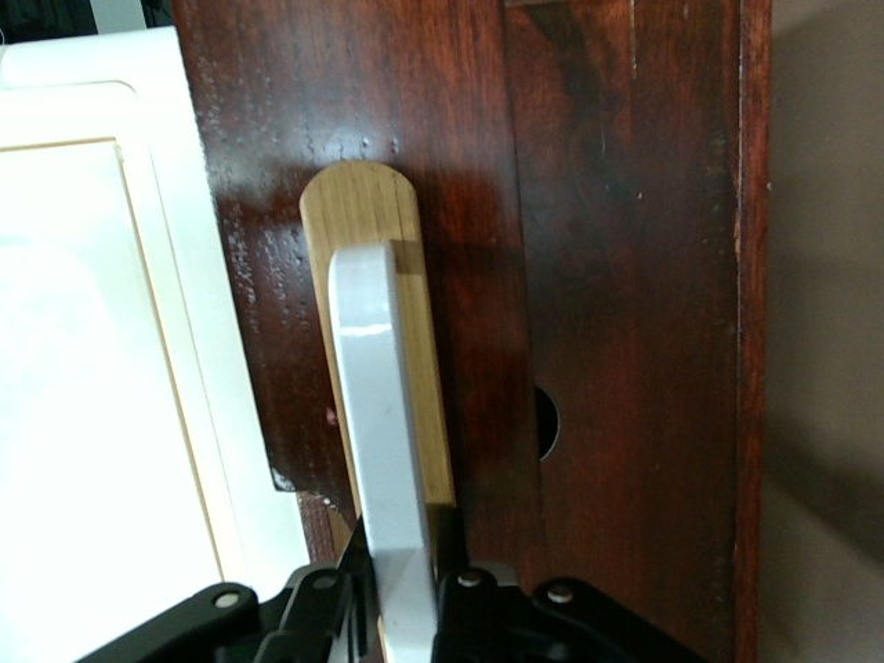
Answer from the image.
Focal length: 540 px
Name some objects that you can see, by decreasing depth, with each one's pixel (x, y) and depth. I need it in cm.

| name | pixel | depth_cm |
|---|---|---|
| white panel door | [134, 468] | 22.9 |
| dark brown wooden cabinet | [589, 177] | 20.6 |
| light wooden strip | [347, 203] | 13.1 |

